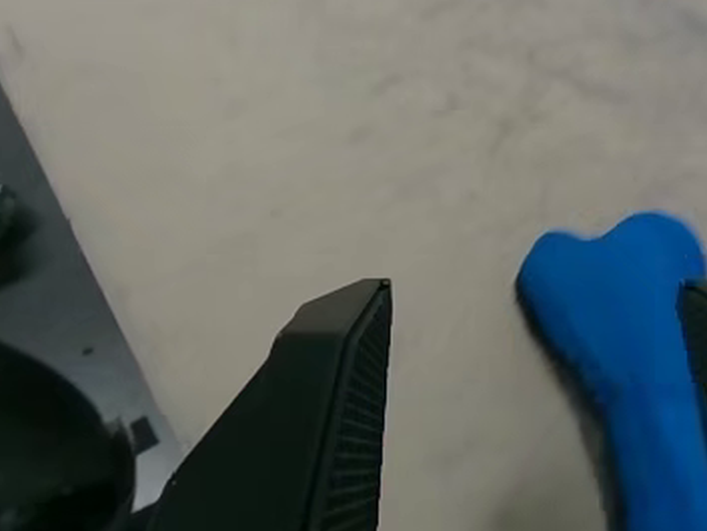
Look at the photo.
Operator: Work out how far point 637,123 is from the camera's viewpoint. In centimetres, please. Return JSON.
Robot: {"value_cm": 18.7}
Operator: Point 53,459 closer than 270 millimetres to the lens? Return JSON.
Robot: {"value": false}
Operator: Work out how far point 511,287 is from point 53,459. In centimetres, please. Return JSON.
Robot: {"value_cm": 43.3}
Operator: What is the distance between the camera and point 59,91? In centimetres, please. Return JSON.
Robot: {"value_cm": 19.1}
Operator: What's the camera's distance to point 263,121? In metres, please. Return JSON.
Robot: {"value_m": 0.188}
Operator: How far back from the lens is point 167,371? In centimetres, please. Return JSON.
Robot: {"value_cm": 15.7}
